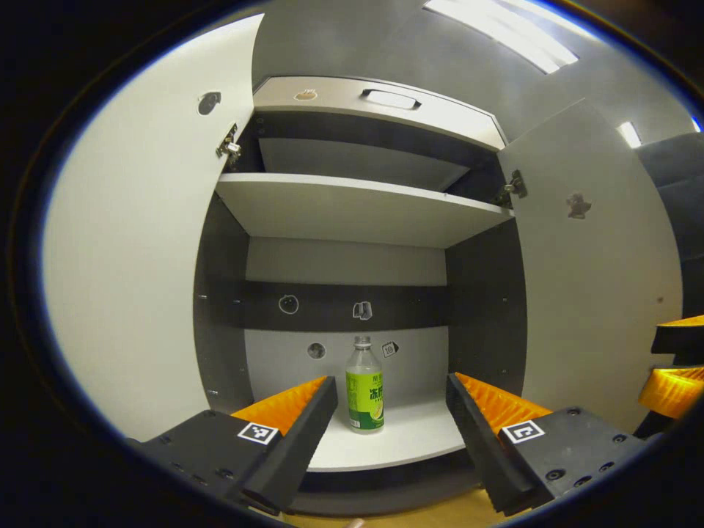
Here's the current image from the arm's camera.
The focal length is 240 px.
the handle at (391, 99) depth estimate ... 0.336 m
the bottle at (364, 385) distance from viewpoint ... 0.334 m
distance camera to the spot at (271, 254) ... 0.520 m
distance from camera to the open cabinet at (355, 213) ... 0.395 m
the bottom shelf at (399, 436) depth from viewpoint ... 0.311 m
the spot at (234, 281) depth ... 0.420 m
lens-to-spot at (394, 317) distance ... 0.529 m
